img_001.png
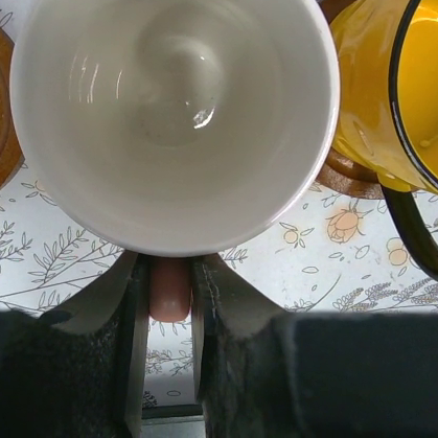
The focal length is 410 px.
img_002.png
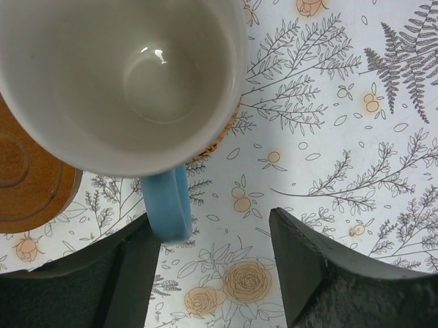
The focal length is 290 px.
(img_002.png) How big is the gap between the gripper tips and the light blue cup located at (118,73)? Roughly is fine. That's about 4 inches.
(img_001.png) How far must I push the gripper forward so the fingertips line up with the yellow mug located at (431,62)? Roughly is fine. The yellow mug located at (431,62): 4 inches.
